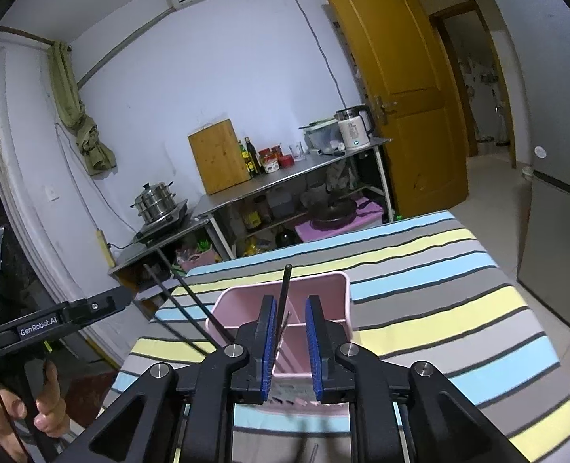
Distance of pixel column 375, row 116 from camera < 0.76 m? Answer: Nope.
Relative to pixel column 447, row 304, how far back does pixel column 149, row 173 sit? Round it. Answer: 1.2 m.
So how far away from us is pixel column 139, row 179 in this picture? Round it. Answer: 1.5 m.
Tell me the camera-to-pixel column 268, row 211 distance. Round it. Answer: 1.6 m.
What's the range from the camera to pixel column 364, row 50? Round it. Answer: 1.1 m.
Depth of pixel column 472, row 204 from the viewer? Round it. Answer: 1.6 m.
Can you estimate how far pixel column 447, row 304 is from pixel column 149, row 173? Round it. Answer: 1.8 m.
